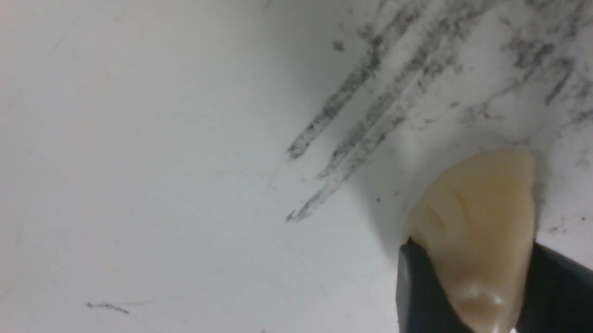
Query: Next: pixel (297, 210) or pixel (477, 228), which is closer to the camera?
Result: pixel (477, 228)
